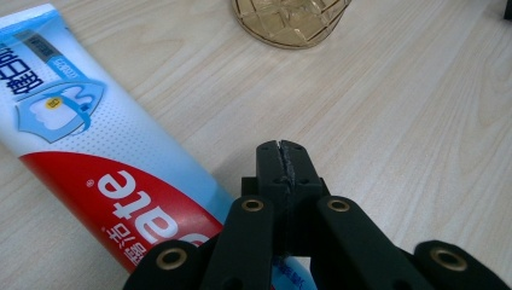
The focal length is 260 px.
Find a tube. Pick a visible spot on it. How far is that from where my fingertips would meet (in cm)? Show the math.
Where the fingertips would meet: pixel (278, 162), depth ≈ 11.4 cm
Tube: pixel (91, 157), depth ≈ 8.8 cm
Ahead = object depth - fingertip depth = 8.8 - 11.4 = -2.6 cm
Right of the fingertips ≈ -6.5 cm
Down from the fingertips ≈ -0.3 cm
Straight-line distance = √(ahead² + right² + down²) = √((-2.6)² + (-6.5)² + (-0.3)²) = 7.0 cm
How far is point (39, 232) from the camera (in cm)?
9.8
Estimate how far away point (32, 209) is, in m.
0.101
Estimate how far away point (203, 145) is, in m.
0.126
